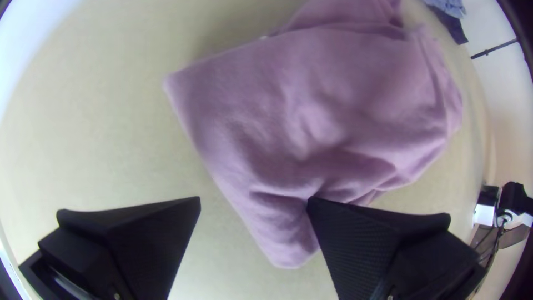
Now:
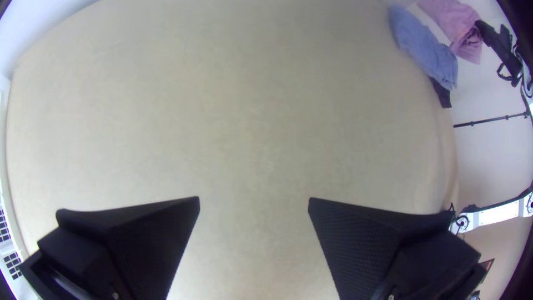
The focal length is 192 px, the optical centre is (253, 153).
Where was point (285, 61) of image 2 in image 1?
[136, 98]
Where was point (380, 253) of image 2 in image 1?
on the gripper
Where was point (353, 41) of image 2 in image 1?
out of view
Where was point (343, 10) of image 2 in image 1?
out of view
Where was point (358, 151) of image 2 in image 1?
hidden
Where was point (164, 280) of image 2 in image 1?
on the gripper
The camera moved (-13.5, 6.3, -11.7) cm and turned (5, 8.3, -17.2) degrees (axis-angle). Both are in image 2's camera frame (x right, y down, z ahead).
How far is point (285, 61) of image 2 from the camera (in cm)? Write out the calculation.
Same point in image 1: (136, 98)
Lens distortion: too large to triangulate
Estimated depth ≈ 23.3 cm
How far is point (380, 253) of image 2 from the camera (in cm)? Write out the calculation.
Same point in image 1: it moves with the camera, so can't triangulate
Estimated depth ≈ 4.7 cm
